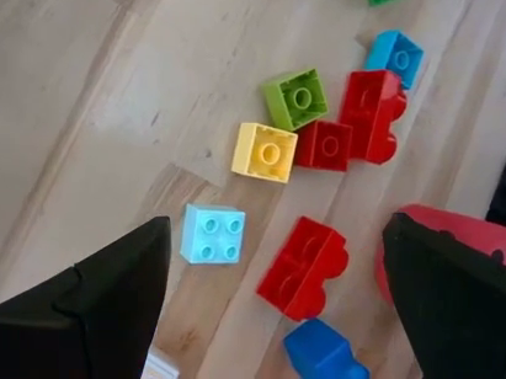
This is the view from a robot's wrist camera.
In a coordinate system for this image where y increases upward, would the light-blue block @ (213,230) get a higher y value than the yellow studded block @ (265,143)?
no
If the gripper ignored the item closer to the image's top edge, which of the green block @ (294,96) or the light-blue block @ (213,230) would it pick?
the light-blue block
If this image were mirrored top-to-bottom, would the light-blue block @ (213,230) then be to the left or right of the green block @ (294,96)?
left
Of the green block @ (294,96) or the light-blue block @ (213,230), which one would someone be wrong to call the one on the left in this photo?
the green block
